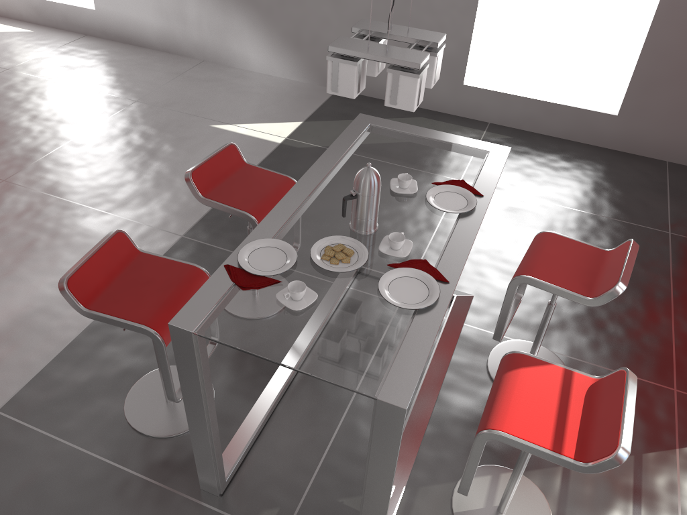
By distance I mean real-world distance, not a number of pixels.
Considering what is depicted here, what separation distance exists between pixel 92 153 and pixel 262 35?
209 cm

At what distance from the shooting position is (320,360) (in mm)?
1806

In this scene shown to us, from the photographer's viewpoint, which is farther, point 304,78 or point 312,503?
point 304,78

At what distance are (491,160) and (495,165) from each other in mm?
45

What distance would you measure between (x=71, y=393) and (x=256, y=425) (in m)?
0.93

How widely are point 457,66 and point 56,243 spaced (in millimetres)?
3526

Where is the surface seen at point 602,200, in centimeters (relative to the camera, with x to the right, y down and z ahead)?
(193, -42, 444)

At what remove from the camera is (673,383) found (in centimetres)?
310

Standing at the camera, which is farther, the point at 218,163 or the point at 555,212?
the point at 555,212

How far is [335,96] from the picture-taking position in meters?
5.63

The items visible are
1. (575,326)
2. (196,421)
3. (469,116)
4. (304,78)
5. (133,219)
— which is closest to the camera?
(196,421)

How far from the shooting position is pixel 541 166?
4.80 metres

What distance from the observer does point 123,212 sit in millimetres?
4032

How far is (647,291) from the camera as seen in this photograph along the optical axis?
366 cm

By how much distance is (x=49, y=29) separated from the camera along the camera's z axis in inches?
261

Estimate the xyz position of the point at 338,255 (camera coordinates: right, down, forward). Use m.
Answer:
(-0.02, -0.01, 2.18)

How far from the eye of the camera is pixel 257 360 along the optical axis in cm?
309

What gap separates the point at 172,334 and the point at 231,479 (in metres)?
0.95

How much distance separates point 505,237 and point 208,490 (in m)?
2.52

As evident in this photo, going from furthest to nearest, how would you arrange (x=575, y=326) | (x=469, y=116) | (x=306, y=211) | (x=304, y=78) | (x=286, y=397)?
(x=304, y=78)
(x=469, y=116)
(x=575, y=326)
(x=286, y=397)
(x=306, y=211)

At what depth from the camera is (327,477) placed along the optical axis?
8.52 ft

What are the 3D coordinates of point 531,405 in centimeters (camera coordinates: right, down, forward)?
(64, 51, 203)

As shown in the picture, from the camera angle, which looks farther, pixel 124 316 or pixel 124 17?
pixel 124 17
